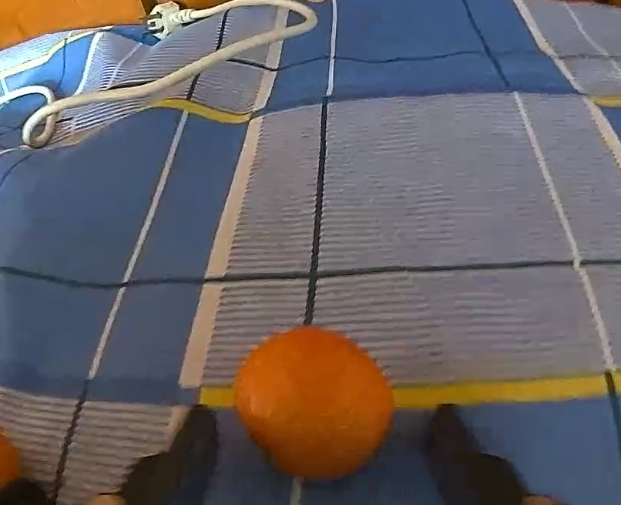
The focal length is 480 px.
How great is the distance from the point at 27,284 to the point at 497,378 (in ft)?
0.631

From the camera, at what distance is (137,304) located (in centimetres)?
16.9

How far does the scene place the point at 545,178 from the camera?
172mm

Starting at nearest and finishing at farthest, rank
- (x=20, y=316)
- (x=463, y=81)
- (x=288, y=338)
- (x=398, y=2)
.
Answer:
(x=288, y=338), (x=20, y=316), (x=463, y=81), (x=398, y=2)

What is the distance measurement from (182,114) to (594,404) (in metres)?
0.232

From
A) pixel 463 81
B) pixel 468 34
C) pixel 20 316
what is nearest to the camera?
pixel 20 316

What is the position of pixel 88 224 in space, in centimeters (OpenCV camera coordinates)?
(-10.3, -1.4, 20.3)

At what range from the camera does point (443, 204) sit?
17.2 cm

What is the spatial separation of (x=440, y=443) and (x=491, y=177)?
0.388 ft

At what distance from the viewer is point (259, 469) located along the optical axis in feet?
0.387

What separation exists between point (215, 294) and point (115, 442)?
0.202ft

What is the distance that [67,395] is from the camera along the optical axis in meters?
0.145

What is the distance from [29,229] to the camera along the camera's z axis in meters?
0.211

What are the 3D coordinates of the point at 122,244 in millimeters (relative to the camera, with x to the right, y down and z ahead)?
(-80, -4, 191)

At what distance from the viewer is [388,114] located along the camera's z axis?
21.3cm

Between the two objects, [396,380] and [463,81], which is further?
[463,81]

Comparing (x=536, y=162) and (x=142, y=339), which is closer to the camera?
(x=142, y=339)

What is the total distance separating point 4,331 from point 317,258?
0.449ft

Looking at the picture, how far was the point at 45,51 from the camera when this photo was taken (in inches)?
14.41

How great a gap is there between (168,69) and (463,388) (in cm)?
25.6

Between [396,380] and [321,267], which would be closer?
[396,380]

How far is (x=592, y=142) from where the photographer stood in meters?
0.182

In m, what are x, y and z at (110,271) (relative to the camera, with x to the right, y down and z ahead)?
(-0.082, 0.007, 0.183)
